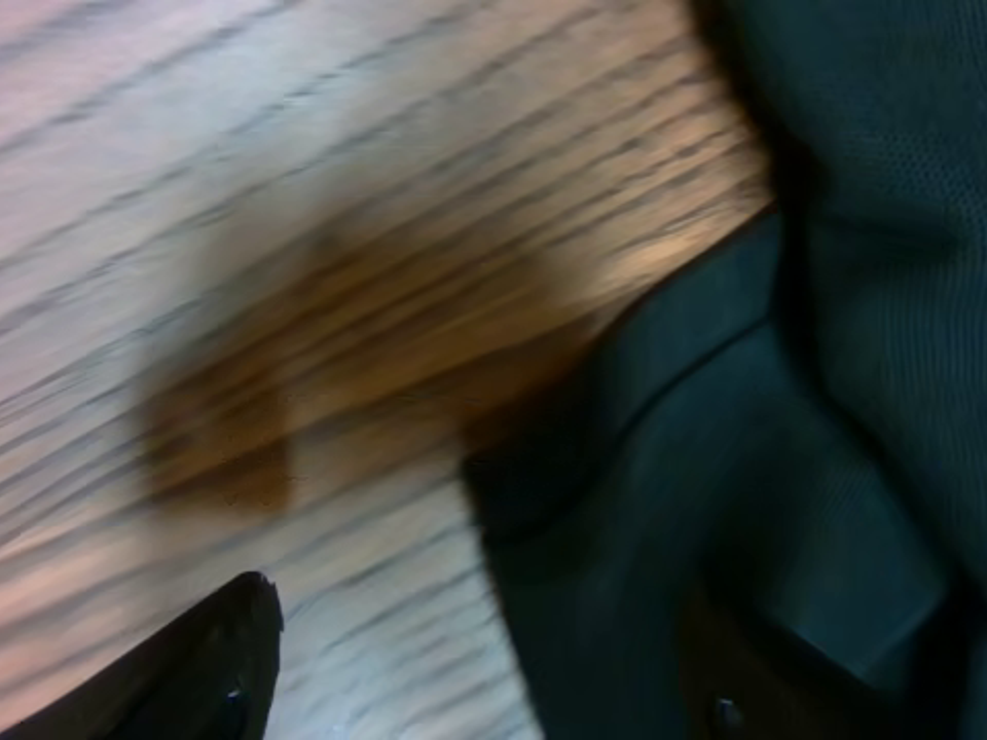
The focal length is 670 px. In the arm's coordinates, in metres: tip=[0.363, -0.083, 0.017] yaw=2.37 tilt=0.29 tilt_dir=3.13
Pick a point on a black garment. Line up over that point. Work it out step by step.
Black garment: at (835, 440)
Going straight down, the gripper lands at: (446, 534)
Error right in the picture ≈ 0.062 m
Error up in the picture ≈ 0.019 m
Picture right, in the arm's axes = (cos(yaw), sin(yaw)) = (cos(2.37), sin(2.37)) = (-0.717, 0.697)
Picture up, in the arm's axes = (-sin(yaw), cos(yaw)) = (-0.697, -0.717)
Move = error right · picture right + error up · picture up = 0.062 · (-0.717, 0.697) + 0.019 · (-0.697, -0.717) = (-0.058, 0.030) m
Goal = tip + move = (0.363, -0.083) + (-0.058, 0.030) = (0.305, -0.053) m
Length of the move = √((-0.058)² + 0.030²) = 0.065 m
Lined up before moving (within 0.02 m)? 0.065 ≥ 0.02, so no
